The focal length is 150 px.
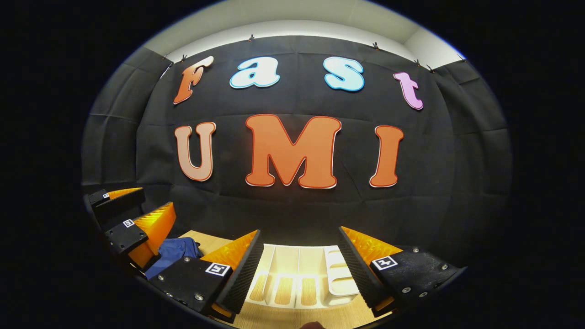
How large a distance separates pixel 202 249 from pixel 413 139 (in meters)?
1.168

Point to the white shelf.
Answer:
(297, 273)

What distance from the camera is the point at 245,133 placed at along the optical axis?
516mm

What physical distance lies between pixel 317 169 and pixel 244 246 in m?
0.439

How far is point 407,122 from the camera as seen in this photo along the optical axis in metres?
0.470

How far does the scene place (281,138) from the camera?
504 millimetres

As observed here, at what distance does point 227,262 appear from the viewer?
0.265 feet

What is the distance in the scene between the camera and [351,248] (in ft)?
0.320

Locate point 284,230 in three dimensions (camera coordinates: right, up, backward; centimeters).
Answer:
(-4.2, -31.6, -61.0)

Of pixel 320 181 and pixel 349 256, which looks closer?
pixel 349 256

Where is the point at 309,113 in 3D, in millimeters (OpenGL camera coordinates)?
(57, 225, -487)

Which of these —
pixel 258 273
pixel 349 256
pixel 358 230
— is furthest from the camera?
pixel 358 230

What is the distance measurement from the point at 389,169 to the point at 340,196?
245 mm

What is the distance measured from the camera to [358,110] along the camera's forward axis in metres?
0.475

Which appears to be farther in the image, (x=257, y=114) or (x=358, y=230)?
(x=358, y=230)

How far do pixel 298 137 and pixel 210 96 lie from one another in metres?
0.465

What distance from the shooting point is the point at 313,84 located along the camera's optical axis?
0.471m

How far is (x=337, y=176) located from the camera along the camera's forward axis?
20.75 inches
